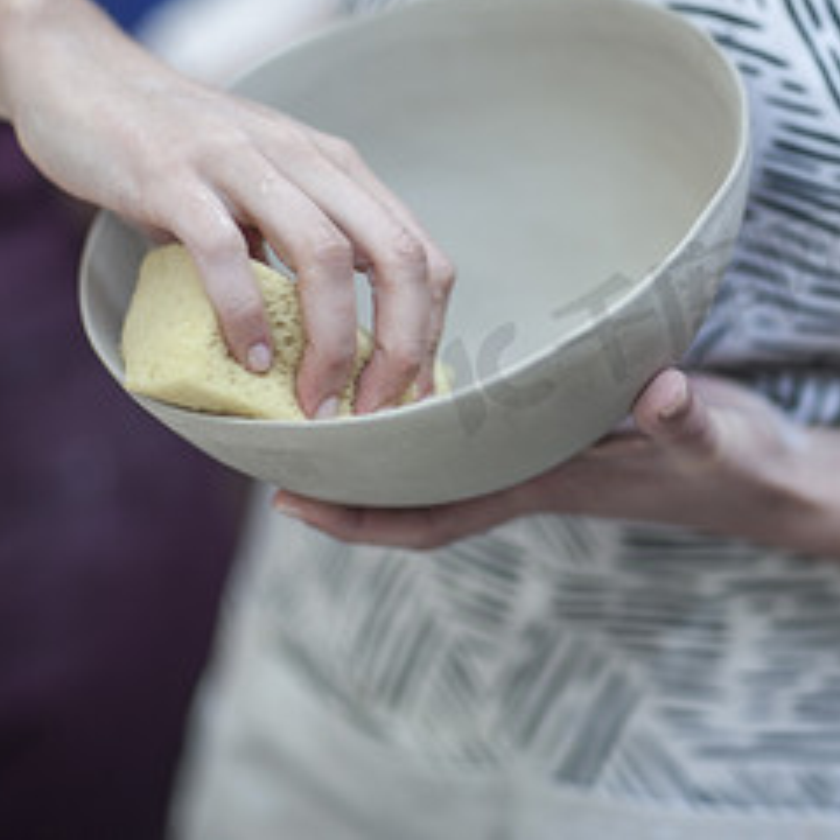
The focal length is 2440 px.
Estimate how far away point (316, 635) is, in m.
1.039
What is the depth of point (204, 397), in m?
0.748
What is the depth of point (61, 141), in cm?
76.7
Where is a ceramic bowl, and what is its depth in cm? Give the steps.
Location: (523, 222)
Endpoints: (236, 467), (698, 33)
Apparent span = √((698 − 236)² + (467 − 33)²) = 634 px
True span ≈ 23.3 cm
Distance = focal length × true span / apparent span = 2440 × 23.3 / 634 = 89.7 cm
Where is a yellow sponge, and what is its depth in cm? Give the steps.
Location: (201, 348)
Endpoints: (127, 313), (351, 393)
Apparent span = √((351 − 127)² + (393 − 313)²) = 238 px
True span ≈ 7.4 cm
Distance = focal length × true span / apparent span = 2440 × 7.4 / 238 = 75.9 cm
